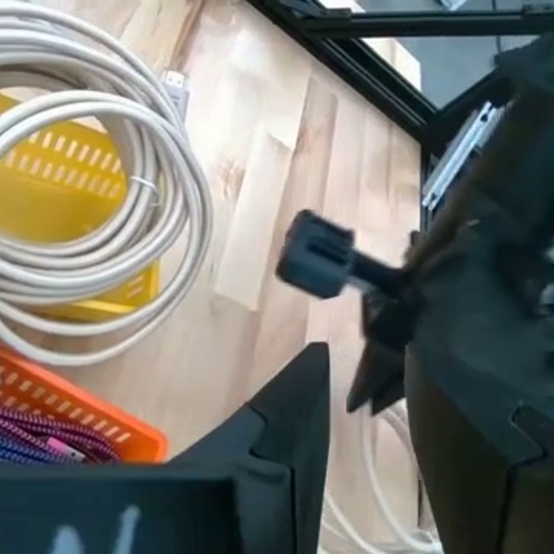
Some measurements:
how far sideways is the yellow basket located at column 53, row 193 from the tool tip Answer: Estimate: 19 cm left.
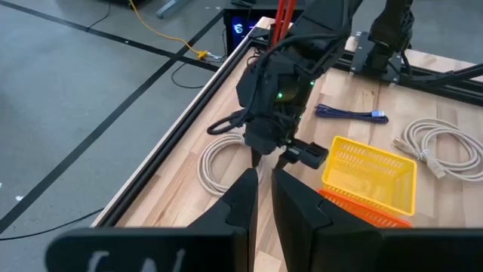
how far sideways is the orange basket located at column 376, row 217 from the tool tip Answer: Estimate: 21 cm right.
